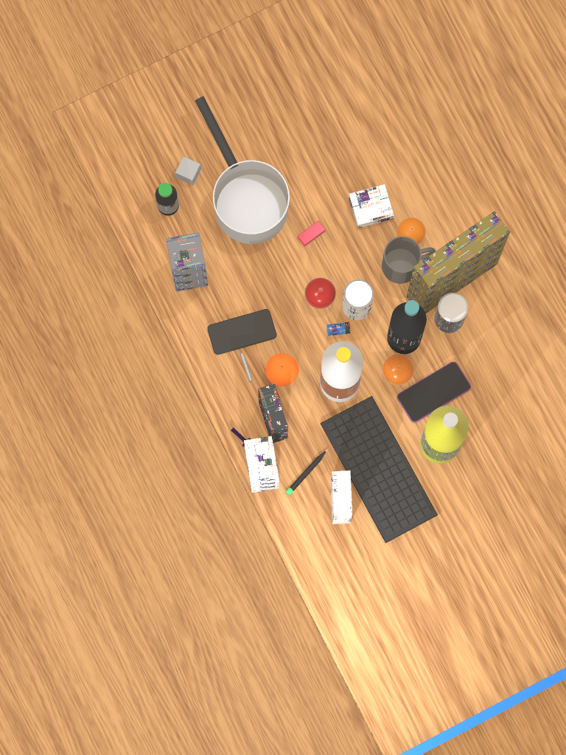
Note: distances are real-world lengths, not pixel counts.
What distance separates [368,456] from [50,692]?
4.035 feet

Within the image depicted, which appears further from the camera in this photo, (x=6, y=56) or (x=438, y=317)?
(x=6, y=56)

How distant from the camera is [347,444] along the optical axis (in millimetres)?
4694

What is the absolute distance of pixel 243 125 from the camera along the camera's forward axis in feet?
15.92

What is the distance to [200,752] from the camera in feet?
17.65

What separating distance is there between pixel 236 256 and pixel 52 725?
1.38 m

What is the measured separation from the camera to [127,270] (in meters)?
5.62

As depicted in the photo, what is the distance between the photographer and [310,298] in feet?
15.49

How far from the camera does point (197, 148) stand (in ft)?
15.89

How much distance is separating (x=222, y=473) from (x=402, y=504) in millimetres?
946

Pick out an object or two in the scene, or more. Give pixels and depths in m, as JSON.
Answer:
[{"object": "box", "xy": [273, 413], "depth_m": 4.549}]

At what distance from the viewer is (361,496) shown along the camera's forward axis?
4.67 m

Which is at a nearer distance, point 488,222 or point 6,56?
point 488,222

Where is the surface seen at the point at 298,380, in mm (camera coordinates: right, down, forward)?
(35, 6, 4740)

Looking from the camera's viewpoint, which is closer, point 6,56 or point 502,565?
point 502,565

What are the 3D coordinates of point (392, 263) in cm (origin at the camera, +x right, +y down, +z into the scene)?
(24.6, -25.6, 478.7)

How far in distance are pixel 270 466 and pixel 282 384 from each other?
0.23 m

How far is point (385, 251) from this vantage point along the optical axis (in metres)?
4.69
